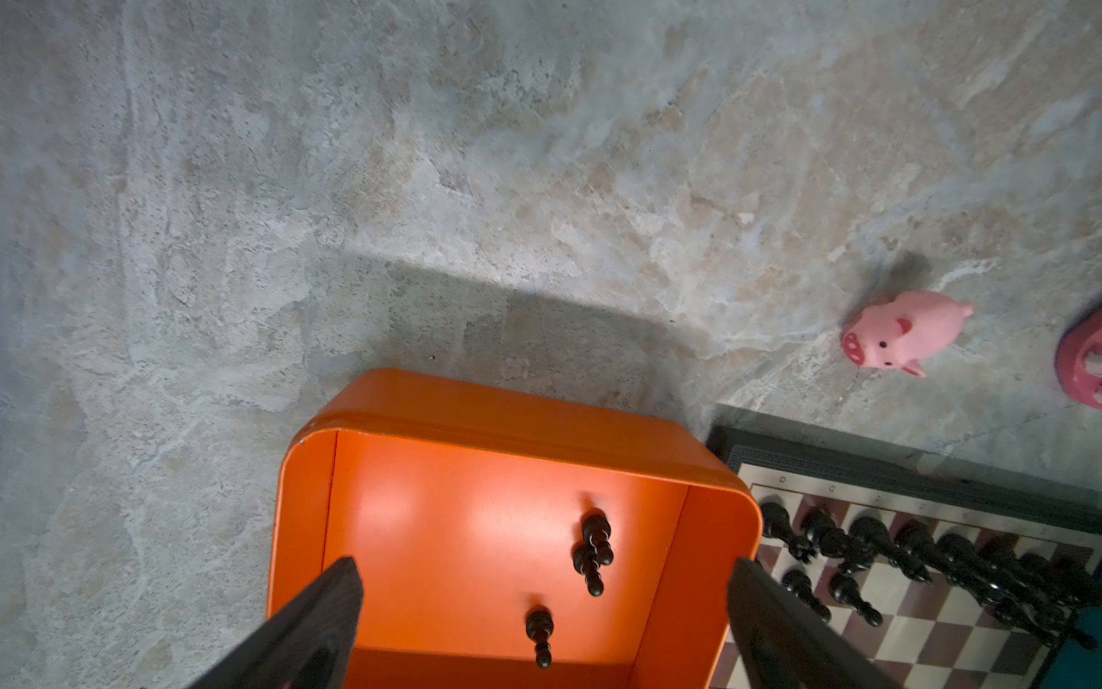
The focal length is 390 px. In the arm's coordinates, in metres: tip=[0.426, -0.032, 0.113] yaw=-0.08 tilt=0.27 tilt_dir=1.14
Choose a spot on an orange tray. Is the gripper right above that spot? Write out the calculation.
Orange tray: at (442, 479)
Going straight down, the gripper lands at: (519, 416)
Gap right in the picture ≈ -0.040 m
Gap up in the picture ≈ -0.028 m
Picture right, in the arm's axes = (cos(yaw), sin(yaw)) = (cos(-0.08), sin(-0.08)) = (0.997, -0.080)
Picture up, in the arm's axes = (-sin(yaw), cos(yaw)) = (0.080, 0.997)
Move = gap right × picture right + gap up × picture up = -0.040 × (0.997, -0.080) + (-0.028) × (0.080, 0.997) = (-0.042, -0.025) m
Goal = tip + move = (0.426, -0.032) + (-0.042, -0.025) = (0.384, -0.057) m
Length of the move = √((-0.042)² + (-0.025)²) = 0.049 m
Lined up (within 0.02 m)? 0.049 ≥ 0.02, so no
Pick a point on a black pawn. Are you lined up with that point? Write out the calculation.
Black pawn: at (844, 587)
Going straight down, the gripper lands at: (519, 416)
Gap right in the picture ≈ 0.181 m
Gap up in the picture ≈ -0.096 m
Picture right, in the arm's axes = (cos(yaw), sin(yaw)) = (cos(-0.08), sin(-0.08)) = (0.997, -0.080)
Picture up, in the arm's axes = (-sin(yaw), cos(yaw)) = (0.080, 0.997)
Move = gap right × picture right + gap up × picture up = 0.181 × (0.997, -0.080) + (-0.096) × (0.080, 0.997) = (0.173, -0.110) m
Goal = tip + move = (0.426, -0.032) + (0.173, -0.110) = (0.599, -0.142) m
Length of the move = √(0.173² + (-0.110)²) = 0.205 m
Lined up (within 0.02 m)? 0.205 ≥ 0.02, so no
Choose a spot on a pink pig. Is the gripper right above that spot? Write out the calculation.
Pink pig: at (897, 333)
Going straight down, the gripper lands at: (519, 416)
Gap right in the picture ≈ 0.179 m
Gap up in the picture ≈ 0.040 m
Picture right, in the arm's axes = (cos(yaw), sin(yaw)) = (cos(-0.08), sin(-0.08)) = (0.997, -0.080)
Picture up, in the arm's axes = (-sin(yaw), cos(yaw)) = (0.080, 0.997)
Move = gap right × picture right + gap up × picture up = 0.179 × (0.997, -0.080) + 0.040 × (0.080, 0.997) = (0.182, 0.026) m
Goal = tip + move = (0.426, -0.032) + (0.182, 0.026) = (0.608, -0.006) m
Length of the move = √(0.182² + 0.026²) = 0.184 m
Lined up (within 0.02 m)? 0.184 ≥ 0.02, so no
